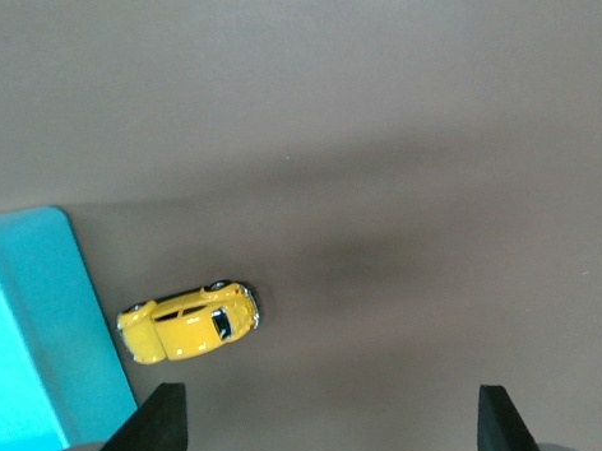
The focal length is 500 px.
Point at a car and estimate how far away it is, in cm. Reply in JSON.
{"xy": [190, 325], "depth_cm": 37.6}
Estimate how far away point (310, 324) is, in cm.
41.6
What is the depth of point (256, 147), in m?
0.370
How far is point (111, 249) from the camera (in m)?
0.387
